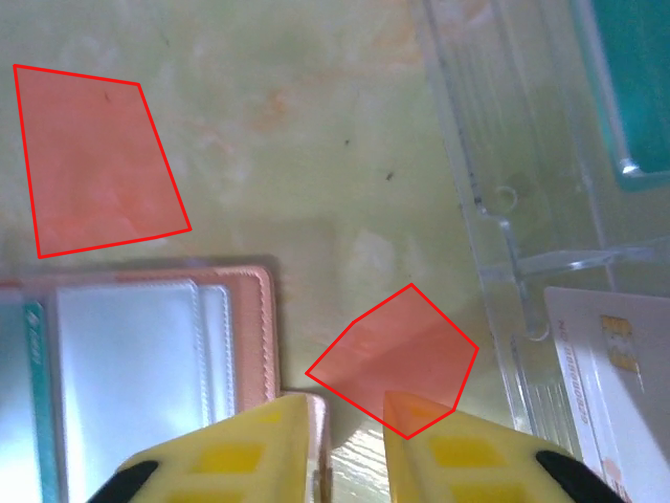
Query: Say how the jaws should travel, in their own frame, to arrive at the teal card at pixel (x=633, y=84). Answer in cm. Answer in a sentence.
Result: In the end effector's own frame, reaching the teal card at pixel (x=633, y=84) takes a move of 5.4cm to the right, 6.9cm up and 1.4cm forward.
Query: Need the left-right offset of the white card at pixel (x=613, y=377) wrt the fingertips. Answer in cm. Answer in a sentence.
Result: I need to move sideways to line up with the white card at pixel (x=613, y=377), and the move is 5.9cm to the right.
